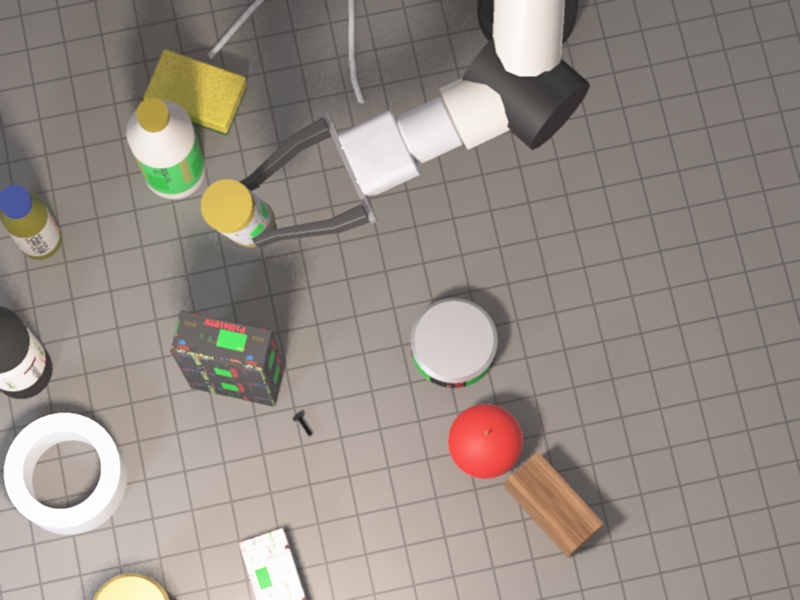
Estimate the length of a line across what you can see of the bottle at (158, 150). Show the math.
True size: about 6.1 cm
Edges: (136, 159), (195, 136)
Apparent size = sqrt((195 - 136)^2 + (159 - 136)^2) = 63 px
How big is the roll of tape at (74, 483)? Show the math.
True size: about 11.7 cm
Edges: (22, 431), (109, 517)
Apparent size = sqrt((109 - 22)^2 + (517 - 431)^2) = 122 px
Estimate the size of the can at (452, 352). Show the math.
True size: about 8.8 cm
Edges: (448, 387), (459, 299)
Apparent size = sqrt((459 - 448)^2 + (387 - 299)^2) = 89 px
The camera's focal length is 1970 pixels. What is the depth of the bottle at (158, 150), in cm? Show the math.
Distance = focal length * true size / apparent size = 1970 * 6.1 / 63 = 190.7 cm
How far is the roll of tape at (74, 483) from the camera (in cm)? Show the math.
Distance = focal length * true size / apparent size = 1970 * 11.7 / 122 = 188.9 cm
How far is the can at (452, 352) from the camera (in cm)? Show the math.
Distance = focal length * true size / apparent size = 1970 * 8.8 / 89 = 194.8 cm
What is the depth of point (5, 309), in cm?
182.2
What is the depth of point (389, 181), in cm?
175.0
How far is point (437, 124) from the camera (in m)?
1.739
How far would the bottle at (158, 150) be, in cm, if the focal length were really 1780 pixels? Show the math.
Distance = focal length * true size / apparent size = 1780 * 6.1 / 63 = 172.3 cm
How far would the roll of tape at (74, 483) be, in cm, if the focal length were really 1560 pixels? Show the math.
Distance = focal length * true size / apparent size = 1560 * 11.7 / 122 = 149.6 cm
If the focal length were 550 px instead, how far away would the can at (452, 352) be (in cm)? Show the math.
Distance = focal length * true size / apparent size = 550 * 8.8 / 89 = 54.4 cm
